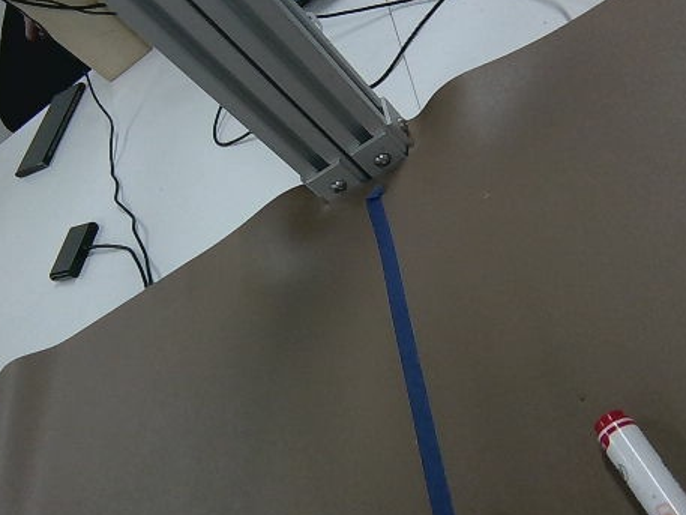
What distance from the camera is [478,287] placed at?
1.128 feet

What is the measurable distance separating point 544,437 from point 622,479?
36mm

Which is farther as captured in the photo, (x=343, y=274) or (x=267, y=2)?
(x=343, y=274)

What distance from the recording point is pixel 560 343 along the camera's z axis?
11.90 inches

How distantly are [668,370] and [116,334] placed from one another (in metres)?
0.390

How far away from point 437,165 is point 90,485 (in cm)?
29.9

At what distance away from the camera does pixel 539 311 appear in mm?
316

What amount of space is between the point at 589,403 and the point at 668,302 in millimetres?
53

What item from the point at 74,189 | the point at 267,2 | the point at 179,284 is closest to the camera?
the point at 267,2

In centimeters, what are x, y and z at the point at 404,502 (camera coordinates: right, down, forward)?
(2.8, 11.1, 31.2)

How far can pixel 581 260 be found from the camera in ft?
1.036

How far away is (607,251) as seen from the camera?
0.310m

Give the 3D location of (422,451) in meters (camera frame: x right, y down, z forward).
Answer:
(0.037, 0.090, 0.319)

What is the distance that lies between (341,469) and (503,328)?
0.106 metres

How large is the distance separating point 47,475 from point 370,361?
269 mm

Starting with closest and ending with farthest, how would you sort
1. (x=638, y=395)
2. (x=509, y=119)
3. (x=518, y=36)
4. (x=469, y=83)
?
(x=638, y=395), (x=509, y=119), (x=469, y=83), (x=518, y=36)

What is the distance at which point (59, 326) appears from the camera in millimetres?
796

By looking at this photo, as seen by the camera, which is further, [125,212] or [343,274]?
[125,212]

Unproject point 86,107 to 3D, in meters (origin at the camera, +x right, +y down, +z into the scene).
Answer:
(-0.384, -0.225, 1.062)

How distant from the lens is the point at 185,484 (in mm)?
403

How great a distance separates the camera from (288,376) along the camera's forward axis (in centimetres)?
39.4

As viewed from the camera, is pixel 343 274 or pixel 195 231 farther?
pixel 195 231

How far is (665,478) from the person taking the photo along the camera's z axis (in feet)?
0.791
